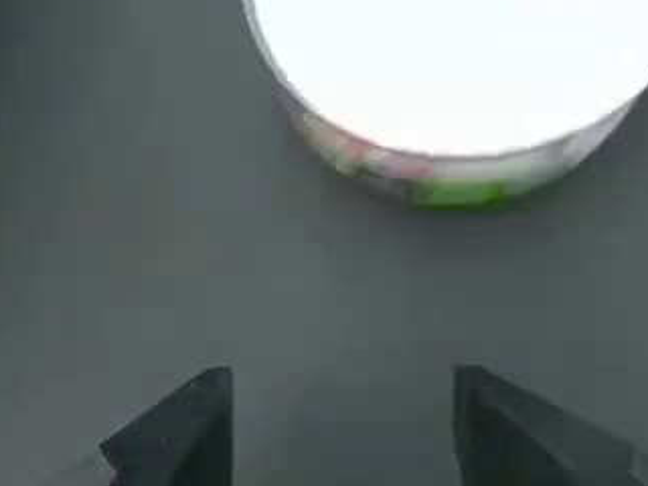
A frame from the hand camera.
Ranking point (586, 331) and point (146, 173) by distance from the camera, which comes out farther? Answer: point (146, 173)
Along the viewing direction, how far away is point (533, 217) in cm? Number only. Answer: 14.7
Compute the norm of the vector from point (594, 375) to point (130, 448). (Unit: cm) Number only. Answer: 10.0
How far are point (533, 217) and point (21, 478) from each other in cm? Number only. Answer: 13.0
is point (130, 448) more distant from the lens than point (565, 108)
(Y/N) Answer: N
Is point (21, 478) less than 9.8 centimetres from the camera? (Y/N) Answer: N
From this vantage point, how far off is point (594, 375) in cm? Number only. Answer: 13.7
